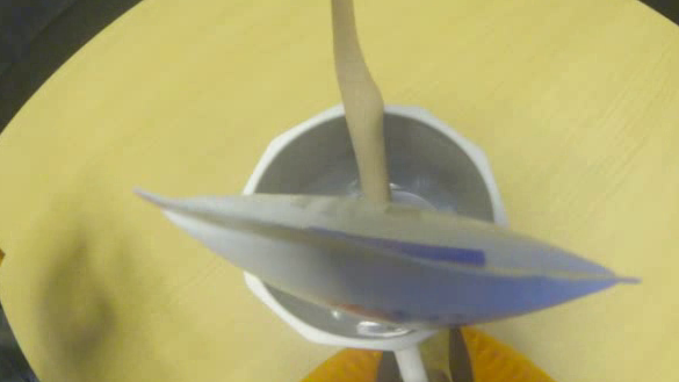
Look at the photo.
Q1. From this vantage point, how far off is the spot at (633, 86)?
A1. Close to 224 millimetres.

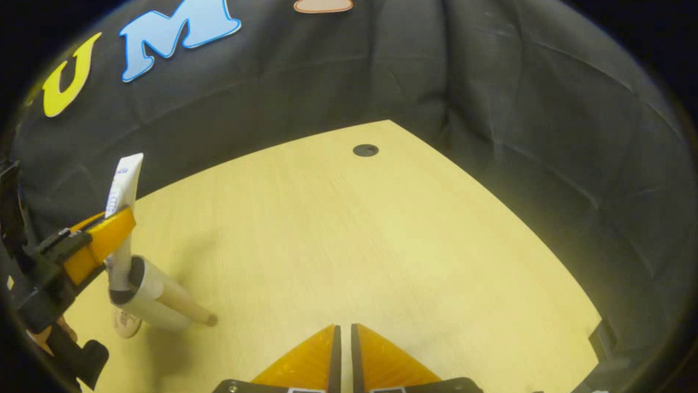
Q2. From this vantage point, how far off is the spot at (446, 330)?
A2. Close to 206 millimetres.

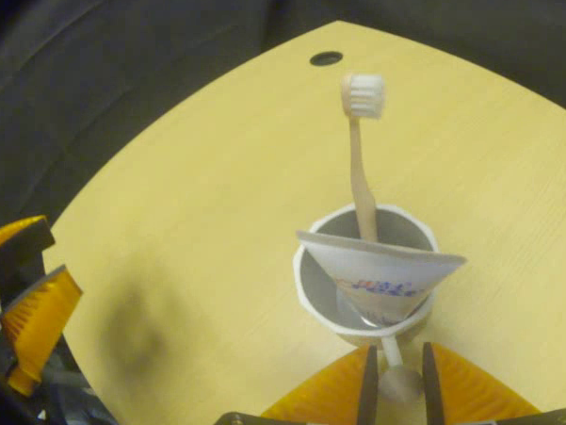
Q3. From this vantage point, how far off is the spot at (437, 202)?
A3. Close to 262 millimetres.

